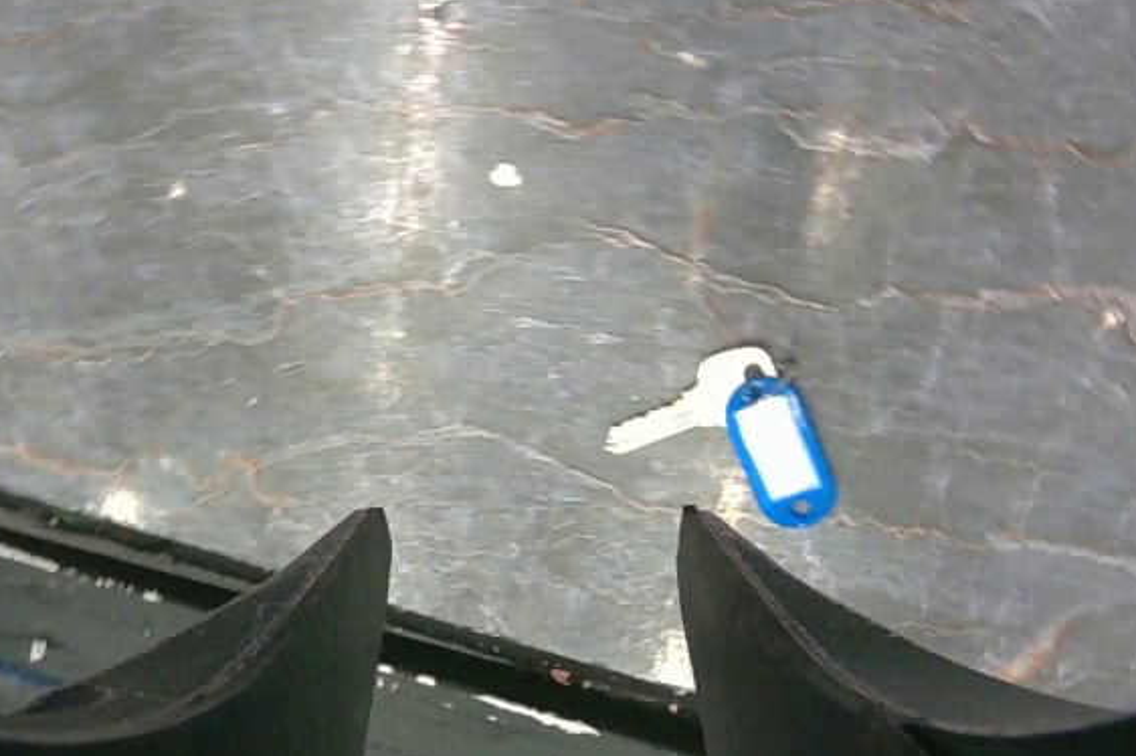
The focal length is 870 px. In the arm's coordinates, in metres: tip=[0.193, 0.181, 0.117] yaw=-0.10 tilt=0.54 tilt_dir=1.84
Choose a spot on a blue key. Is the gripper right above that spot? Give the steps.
Blue key: at (771, 427)
Going straight down, the gripper lands at: (615, 350)
Offset right in the picture: about 0.044 m
Offset up in the picture: about -0.020 m
Picture right, in the arm's axes = (cos(yaw), sin(yaw)) = (cos(-0.10), sin(-0.10)) = (0.995, -0.100)
Picture up, in the arm's axes = (-sin(yaw), cos(yaw)) = (0.100, 0.995)
Move = offset right * picture right + offset up * picture up = 0.044 * (0.995, -0.100) + (-0.020) * (0.100, 0.995) = (0.042, -0.024) m
Target = tip + move = (0.193, 0.181) + (0.042, -0.024) = (0.235, 0.157) m
Length of the move = sqrt(0.042^2 + (-0.024)^2) = 0.048 m
Lined up (within 0.02 m)? 0.048 >= 0.02, so no
